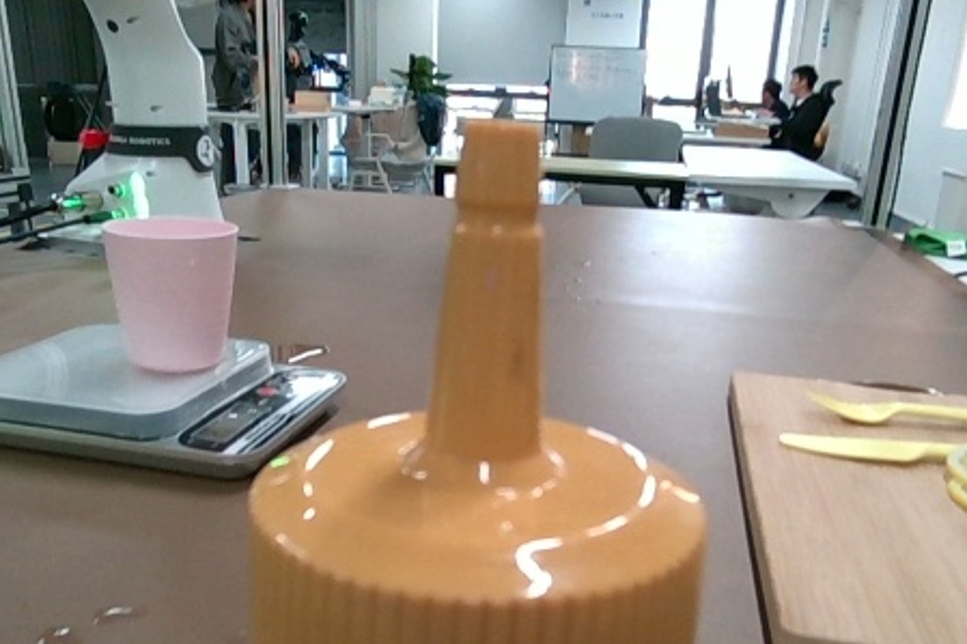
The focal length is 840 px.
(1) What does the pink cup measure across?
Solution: 2.5 inches
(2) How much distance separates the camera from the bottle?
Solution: 3.1 inches
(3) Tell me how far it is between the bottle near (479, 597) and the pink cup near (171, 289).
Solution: 17.3 inches
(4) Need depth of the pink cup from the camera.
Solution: 18.5 inches
